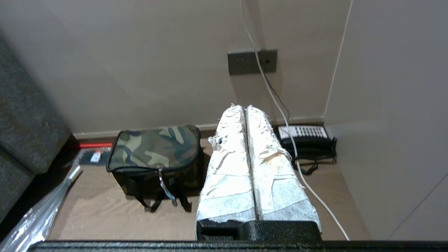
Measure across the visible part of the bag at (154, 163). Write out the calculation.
True size ~ 28.4 cm
Edges: (152, 129), (158, 206)
Apparent size = sqrt((158 - 152)**2 + (206 - 129)**2) = 77 px
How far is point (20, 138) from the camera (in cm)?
76.0
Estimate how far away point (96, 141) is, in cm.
106.6
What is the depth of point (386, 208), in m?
0.593
